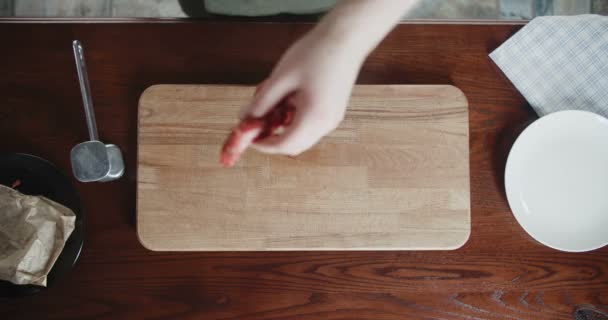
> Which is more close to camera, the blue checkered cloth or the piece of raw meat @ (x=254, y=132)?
piece of raw meat
